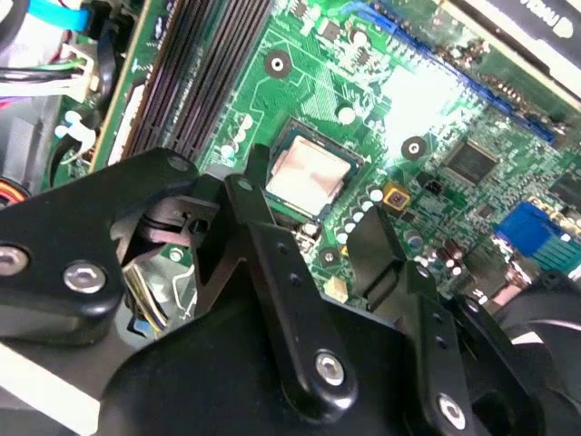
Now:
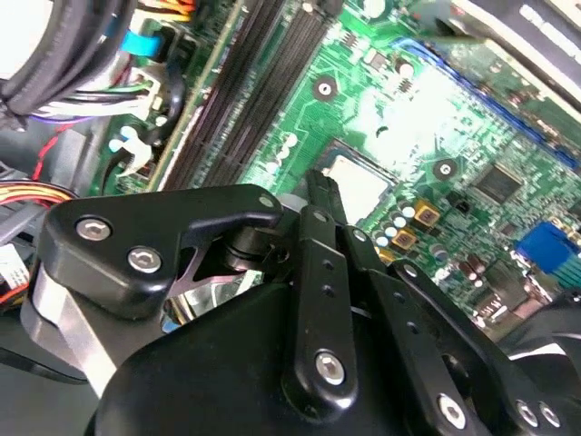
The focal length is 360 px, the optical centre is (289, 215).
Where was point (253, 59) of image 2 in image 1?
[196, 33]
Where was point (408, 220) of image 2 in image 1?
[376, 204]
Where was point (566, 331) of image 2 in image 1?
[543, 317]
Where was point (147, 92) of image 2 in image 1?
[81, 71]
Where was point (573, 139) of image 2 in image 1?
[538, 103]
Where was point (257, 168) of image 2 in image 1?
[213, 153]
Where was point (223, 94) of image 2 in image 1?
[169, 72]
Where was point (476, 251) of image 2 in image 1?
[453, 236]
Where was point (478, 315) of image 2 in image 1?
hidden
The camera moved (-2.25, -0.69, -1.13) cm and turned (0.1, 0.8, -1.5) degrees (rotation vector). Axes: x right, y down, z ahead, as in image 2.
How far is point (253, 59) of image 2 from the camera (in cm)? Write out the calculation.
Same point in image 1: (196, 33)
Lens distortion: small
With the camera's turn undone = (196, 33) rotated by (-0.1, -0.8, 1.5) degrees = (196, 31)
Disparity in x = 196 - 253 = -57 px
Pixels from centre = 196 - 289 = -93 px
Depth = (focal length × move right - pixels from centre × move ahead) / disparity = (360 × (-2.25) - (-93) × (-1.13)) / (-57) = (-810 - 105.09) / (-57) = -915.09 / (-57) = 16.1 cm
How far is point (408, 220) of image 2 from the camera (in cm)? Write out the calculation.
Same point in image 1: (376, 204)
Lens distortion: small
With the camera's turn undone = (376, 204) rotated by (-0.1, -0.8, 1.5) degrees = (371, 207)
Disparity in x = 371 - 408 = -37 px
Pixels from centre = 371 - 289 = 82 px
Depth = (focal length × move right - pixels from centre × move ahead) / disparity = (360 × (-2.25) - 82 × (-1.13)) / (-37) = (-810 - (-92.66)) / (-37) = -717.34 / (-37) = 19.4 cm
